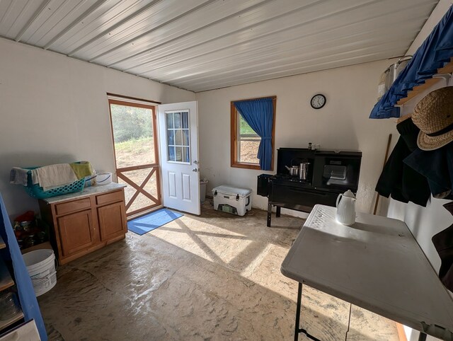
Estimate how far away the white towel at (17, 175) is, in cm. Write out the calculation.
Edges: (18, 167), (18, 185)
True size ≈ 17.7 cm
Apparent size = 185 − 167 = 18 px
Focal length ≈ 190 px
Distance from the camera = focal length × true size / apparent size = 190 × 17.7 / 18 = 186.8 cm
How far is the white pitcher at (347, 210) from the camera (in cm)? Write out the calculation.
Edges: (348, 190), (348, 226)
True size ≈ 26.7 cm
Apparent size = 226 − 190 = 36 px
Distance from the camera = focal length × true size / apparent size = 190 × 26.7 / 36 = 140.9 cm
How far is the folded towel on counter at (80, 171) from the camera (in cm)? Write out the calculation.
Edges: (73, 171), (91, 166)
True size ≈ 21.5 cm
Apparent size = √((91 − 73)² + (171 − 166)²) = 19 px
Distance from the camera = focal length × true size / apparent size = 190 × 21.5 / 19 = 215.0 cm
